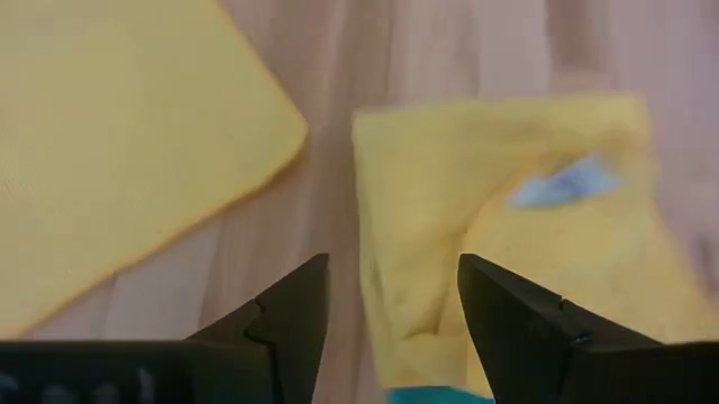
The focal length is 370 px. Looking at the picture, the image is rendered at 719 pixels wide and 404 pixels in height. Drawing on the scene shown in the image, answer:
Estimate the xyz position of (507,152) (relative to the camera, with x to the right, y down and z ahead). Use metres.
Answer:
(0.077, -0.028, 0.193)

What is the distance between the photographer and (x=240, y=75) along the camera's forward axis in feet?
0.698

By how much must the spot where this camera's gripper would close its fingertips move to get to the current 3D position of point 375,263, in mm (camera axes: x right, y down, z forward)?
(-3, 10, 67)

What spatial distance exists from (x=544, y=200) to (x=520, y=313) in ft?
0.411

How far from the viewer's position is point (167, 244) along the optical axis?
185 mm

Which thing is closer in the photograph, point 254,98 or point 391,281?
point 391,281

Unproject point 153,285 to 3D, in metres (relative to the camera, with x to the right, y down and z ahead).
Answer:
(-0.103, 0.040, 0.179)

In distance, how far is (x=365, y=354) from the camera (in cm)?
17.4

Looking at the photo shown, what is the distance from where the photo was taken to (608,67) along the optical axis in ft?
0.760

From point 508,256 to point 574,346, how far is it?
11.9 centimetres

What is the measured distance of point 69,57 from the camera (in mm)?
211

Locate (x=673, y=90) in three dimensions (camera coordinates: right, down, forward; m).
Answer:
(0.198, -0.073, 0.229)

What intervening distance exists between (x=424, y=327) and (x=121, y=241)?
0.504ft

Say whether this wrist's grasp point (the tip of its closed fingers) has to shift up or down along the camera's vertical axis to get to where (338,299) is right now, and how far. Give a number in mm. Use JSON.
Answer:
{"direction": "down", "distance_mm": 28}

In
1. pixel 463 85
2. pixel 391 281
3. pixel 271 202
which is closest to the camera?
pixel 391 281

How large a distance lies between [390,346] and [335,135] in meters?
0.116

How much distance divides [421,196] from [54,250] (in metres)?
0.184

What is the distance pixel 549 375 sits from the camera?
0.063 m

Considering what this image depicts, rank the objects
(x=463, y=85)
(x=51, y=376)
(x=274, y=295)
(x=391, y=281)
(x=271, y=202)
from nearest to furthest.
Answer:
1. (x=51, y=376)
2. (x=274, y=295)
3. (x=391, y=281)
4. (x=271, y=202)
5. (x=463, y=85)

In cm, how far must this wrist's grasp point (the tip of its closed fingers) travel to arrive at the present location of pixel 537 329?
4.8

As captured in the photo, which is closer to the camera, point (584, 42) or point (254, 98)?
point (254, 98)

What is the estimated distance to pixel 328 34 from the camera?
229 millimetres

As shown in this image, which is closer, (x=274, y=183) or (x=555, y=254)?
(x=555, y=254)

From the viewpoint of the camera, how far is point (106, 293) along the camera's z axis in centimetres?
17.7

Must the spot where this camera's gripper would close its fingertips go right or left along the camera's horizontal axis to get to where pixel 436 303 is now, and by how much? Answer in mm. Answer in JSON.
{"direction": "right", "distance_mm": 24}

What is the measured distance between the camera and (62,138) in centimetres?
19.6

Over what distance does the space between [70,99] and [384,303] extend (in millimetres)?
207
